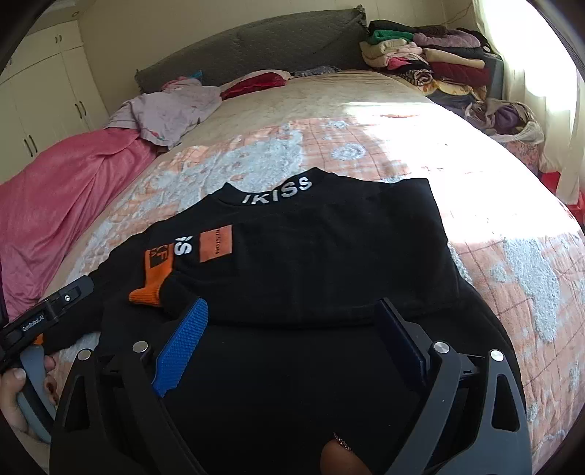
From where this photo was taken, how far away is the point at x=269, y=384?
Options: 0.293m | 0.136m
0.136m

Give me the direct distance from the point at x=269, y=384 to the point at x=185, y=354.
Options: 0.140m | 0.046m | 0.027m | 0.081m
0.081m

Find the depth of the point at x=312, y=381.
Options: 0.133m | 0.085m | 0.054m
0.133m

camera to the point at x=169, y=107 longer than camera to the point at x=372, y=261?
Options: No | Yes
Yes

How far back from the lens is the point at x=339, y=412?
Options: 0.240m | 0.113m | 0.164m
0.113m

What's the distance to the point at x=390, y=344 from the camera position?
Options: 0.407m | 0.089m | 0.148m | 0.245m
0.089m

